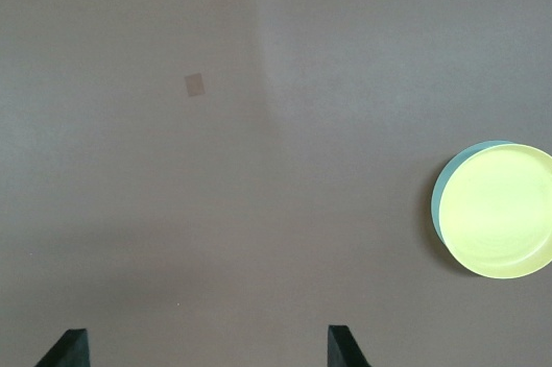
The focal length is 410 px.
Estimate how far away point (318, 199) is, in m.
0.577
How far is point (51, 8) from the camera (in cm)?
55.9
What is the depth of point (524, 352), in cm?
59.3
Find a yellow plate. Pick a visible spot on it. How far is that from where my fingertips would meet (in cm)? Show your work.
Where the fingertips would meet: at (210, 334), depth ≈ 16.4 cm
Yellow plate: at (502, 208), depth ≈ 56.9 cm
Ahead = object depth - fingertip depth = 56.9 - 16.4 = 40.5 cm
Right of the fingertips ≈ 38.9 cm
Down from the fingertips ≈ -2.5 cm
Straight-line distance = √(ahead² + right² + down²) = √(40.5² + 38.9² + (-2.5)²) = 56.2 cm
